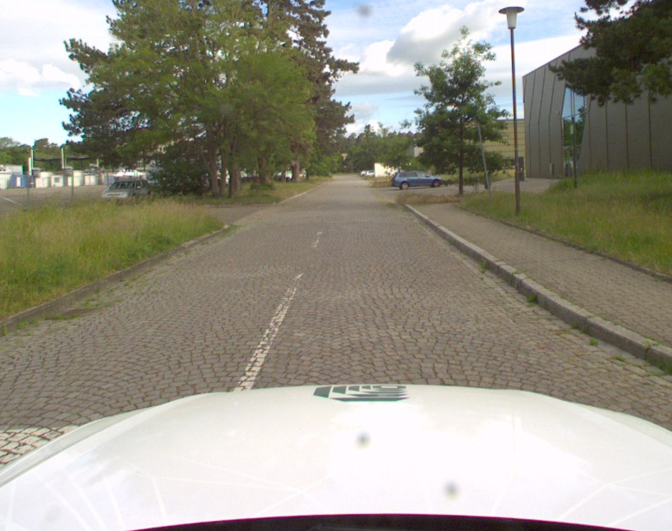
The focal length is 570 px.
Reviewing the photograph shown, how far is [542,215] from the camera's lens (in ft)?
43.6

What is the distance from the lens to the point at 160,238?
12.6 meters

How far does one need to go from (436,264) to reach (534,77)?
46508 millimetres

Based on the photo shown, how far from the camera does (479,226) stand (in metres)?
14.0

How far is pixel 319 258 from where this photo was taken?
10001mm

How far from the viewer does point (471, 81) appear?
2417 cm

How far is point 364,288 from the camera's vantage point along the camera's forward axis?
7.60 metres

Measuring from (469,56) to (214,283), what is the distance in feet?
62.1

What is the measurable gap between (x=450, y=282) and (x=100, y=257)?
599 centimetres

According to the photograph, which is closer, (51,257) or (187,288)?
(187,288)

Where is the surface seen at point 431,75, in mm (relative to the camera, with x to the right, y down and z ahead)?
(4477, -8589, 24921)

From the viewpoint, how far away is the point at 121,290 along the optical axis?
891cm

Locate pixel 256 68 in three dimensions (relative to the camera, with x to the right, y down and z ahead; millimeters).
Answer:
(-3989, -9822, 27649)

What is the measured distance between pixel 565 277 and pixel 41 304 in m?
6.75

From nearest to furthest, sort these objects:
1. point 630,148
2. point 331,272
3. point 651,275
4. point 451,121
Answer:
point 651,275 < point 331,272 < point 451,121 < point 630,148

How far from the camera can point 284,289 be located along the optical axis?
304 inches

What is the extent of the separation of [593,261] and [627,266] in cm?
60

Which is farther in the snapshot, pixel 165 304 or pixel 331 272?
pixel 331 272

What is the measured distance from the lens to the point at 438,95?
24657 millimetres

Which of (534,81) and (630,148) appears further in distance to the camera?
(534,81)

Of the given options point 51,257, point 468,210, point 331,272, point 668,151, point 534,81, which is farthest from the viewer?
point 534,81

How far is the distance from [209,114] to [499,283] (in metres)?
22.6

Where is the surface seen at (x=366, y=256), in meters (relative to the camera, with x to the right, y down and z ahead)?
(0.57, -0.18, 10.15)
